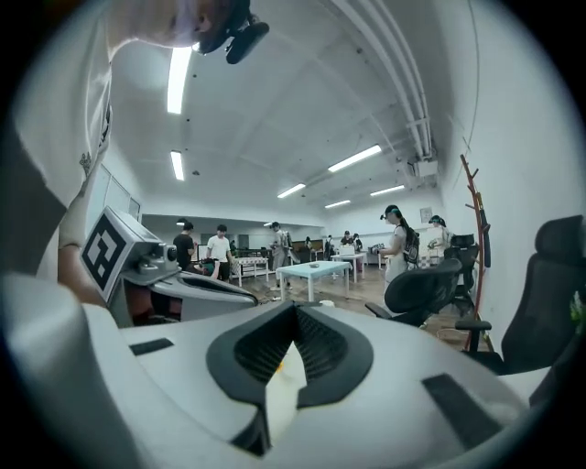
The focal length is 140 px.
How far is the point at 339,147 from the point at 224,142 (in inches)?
117.79

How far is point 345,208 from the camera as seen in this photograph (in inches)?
237.89

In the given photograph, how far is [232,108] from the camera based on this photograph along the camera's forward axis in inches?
79.24

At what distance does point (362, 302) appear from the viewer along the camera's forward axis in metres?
2.326

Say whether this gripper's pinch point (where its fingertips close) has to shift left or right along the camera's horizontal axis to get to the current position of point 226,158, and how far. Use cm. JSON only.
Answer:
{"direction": "left", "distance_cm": 205.0}

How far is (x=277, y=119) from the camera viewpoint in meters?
2.435

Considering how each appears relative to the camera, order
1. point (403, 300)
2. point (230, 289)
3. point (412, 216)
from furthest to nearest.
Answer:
point (412, 216) → point (403, 300) → point (230, 289)

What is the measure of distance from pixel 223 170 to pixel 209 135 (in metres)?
1.683

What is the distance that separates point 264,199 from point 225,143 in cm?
255.4

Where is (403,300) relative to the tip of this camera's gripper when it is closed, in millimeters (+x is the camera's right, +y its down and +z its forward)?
(324, 153, 210)

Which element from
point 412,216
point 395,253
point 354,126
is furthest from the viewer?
point 412,216

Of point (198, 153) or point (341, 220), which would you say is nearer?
point (198, 153)

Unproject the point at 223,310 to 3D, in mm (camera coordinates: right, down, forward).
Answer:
(-70, 78, 115)

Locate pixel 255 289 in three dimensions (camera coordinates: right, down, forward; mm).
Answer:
(-1063, 1537, 3392)

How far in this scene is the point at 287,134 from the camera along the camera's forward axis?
288.2 cm

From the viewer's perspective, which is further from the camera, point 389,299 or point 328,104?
point 328,104

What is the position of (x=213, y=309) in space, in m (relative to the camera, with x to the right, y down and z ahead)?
(-0.077, 0.074, 0.109)

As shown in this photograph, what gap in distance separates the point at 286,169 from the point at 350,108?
108.46 inches

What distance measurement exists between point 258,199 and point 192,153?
2.730 metres

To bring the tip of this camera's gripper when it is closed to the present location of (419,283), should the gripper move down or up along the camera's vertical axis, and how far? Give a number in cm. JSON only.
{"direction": "down", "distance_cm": 9.7}

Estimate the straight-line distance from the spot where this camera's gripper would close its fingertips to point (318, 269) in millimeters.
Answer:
2136

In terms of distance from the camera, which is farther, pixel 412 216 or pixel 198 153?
pixel 412 216

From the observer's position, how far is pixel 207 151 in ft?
10.241

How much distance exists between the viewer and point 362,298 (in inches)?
99.63

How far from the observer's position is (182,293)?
0.329ft

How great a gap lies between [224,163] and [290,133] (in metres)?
2.328

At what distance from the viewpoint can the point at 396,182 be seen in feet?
14.820
